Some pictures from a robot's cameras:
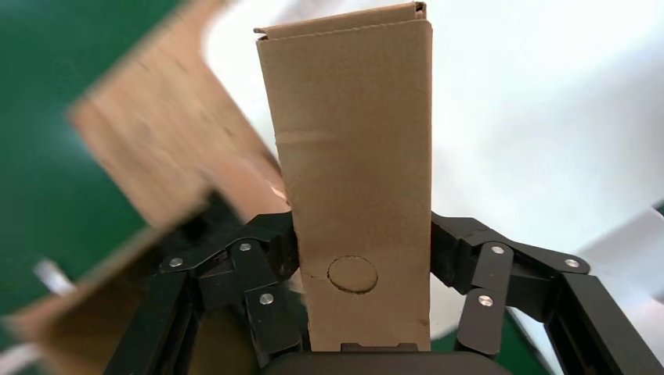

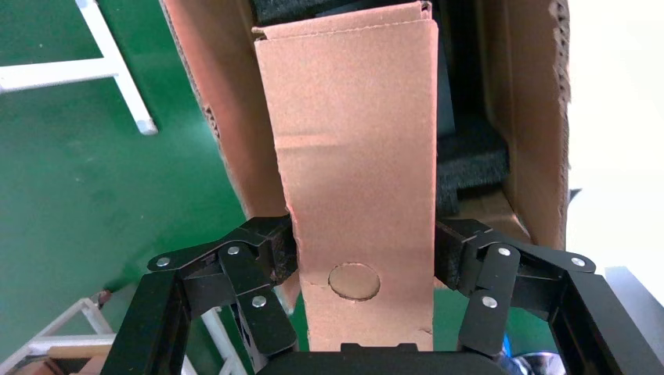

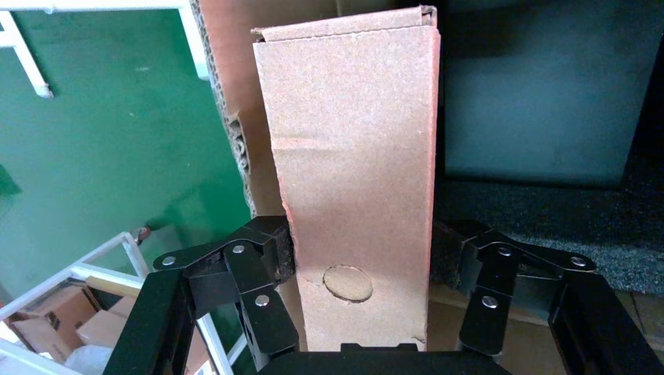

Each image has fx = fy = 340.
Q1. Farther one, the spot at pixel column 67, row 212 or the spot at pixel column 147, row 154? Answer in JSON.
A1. {"value": "spot at pixel column 67, row 212"}

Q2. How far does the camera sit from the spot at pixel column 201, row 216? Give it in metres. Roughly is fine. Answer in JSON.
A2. {"value_m": 1.27}

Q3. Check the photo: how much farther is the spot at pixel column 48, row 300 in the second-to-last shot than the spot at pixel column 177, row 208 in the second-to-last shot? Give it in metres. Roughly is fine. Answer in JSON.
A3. {"value_m": 0.43}

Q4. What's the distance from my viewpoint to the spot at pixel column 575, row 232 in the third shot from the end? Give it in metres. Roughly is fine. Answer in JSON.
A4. {"value_m": 0.44}

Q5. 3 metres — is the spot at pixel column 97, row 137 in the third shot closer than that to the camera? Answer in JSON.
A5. {"value": true}

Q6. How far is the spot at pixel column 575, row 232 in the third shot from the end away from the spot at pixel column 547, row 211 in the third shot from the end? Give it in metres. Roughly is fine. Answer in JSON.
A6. {"value_m": 0.05}

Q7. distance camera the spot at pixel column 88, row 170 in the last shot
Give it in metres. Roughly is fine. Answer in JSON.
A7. {"value_m": 1.38}

